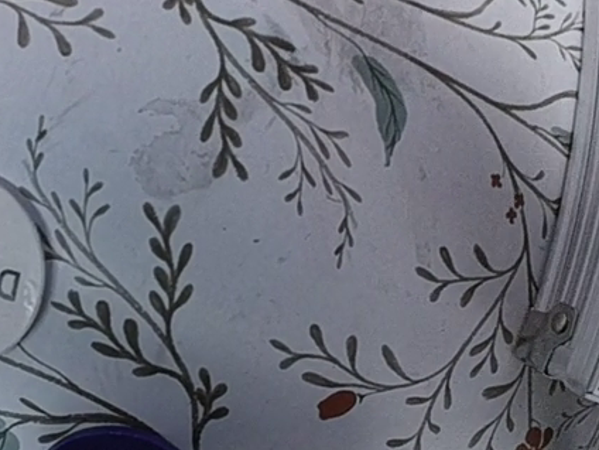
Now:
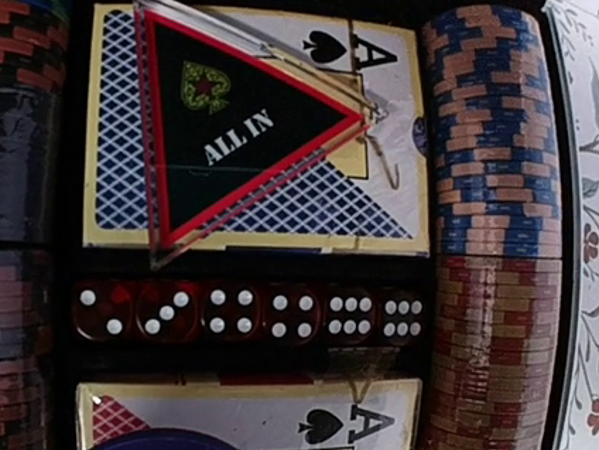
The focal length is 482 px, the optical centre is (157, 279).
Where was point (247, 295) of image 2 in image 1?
out of view
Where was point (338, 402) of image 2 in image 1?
out of view
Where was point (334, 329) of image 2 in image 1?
out of view
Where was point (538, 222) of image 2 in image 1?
out of view
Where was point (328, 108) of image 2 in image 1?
out of view
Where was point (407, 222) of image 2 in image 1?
out of view
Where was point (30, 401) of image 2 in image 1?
out of view
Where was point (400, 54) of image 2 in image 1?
out of view
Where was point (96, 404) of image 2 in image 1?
out of view
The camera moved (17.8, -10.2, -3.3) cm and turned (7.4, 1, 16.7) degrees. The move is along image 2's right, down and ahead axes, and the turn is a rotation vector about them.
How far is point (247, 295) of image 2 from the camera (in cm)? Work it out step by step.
In image 1: out of view, so can't triangulate
Estimated depth ≈ 11.8 cm
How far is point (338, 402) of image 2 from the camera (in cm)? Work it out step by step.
In image 1: out of view, so can't triangulate
Estimated depth ≈ 11.4 cm
